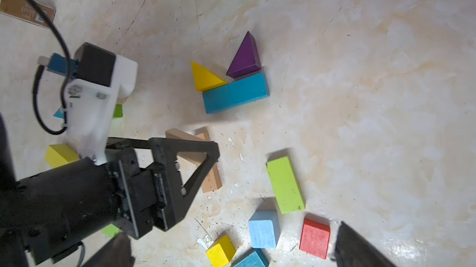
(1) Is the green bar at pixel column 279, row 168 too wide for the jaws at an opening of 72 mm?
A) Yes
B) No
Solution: B
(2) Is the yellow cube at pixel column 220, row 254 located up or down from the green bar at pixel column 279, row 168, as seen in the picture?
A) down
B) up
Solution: A
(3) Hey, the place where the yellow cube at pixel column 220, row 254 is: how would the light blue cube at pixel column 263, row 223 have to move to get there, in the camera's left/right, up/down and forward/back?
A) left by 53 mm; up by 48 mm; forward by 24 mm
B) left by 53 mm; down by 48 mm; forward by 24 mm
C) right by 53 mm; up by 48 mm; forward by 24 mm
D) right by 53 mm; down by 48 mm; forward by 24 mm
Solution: B
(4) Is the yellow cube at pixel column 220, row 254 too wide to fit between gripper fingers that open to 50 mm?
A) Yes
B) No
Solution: B
